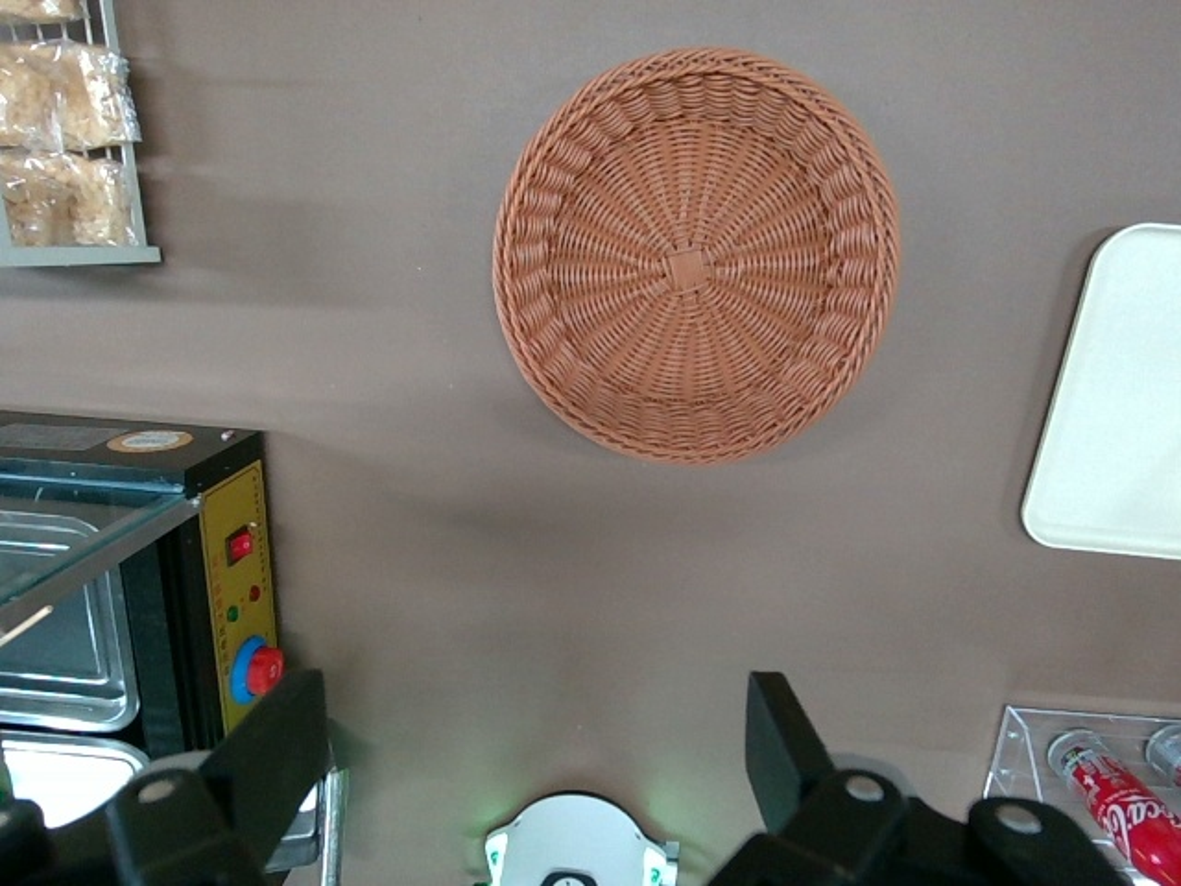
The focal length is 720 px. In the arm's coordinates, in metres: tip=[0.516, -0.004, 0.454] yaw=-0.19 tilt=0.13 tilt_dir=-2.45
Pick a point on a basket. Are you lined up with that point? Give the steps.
Basket: at (694, 259)
Where the gripper would land: (620, 376)
Gap right in the picture ≈ 0.058 m
Gap up in the picture ≈ 0.092 m
Picture right, in the arm's axes = (cos(yaw), sin(yaw)) = (cos(-0.19), sin(-0.19)) = (0.982, -0.189)
Picture up, in the arm's axes = (-sin(yaw), cos(yaw)) = (0.189, 0.982)
Move = gap right × picture right + gap up × picture up = 0.058 × (0.982, -0.189) + 0.092 × (0.189, 0.982) = (0.074, 0.079) m
New position = tip + move = (0.516, -0.004) + (0.074, 0.079) = (0.590, 0.075) m
Length of the move = √(0.074² + 0.079²) = 0.108 m
Lined up (within 0.02 m)? 0.108 ≥ 0.02, so no
